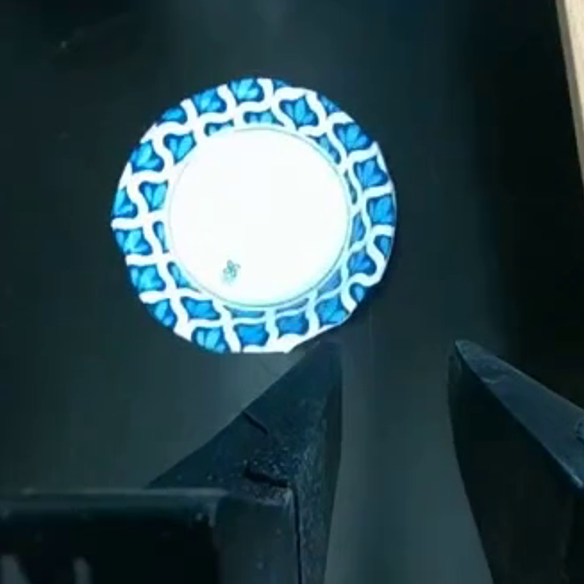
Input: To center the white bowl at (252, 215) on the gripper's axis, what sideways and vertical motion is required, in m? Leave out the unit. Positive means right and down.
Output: [-0.083, 0.053]
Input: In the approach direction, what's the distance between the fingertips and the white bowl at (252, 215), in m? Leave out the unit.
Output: 0.314
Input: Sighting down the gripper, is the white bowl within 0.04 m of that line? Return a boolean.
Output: False
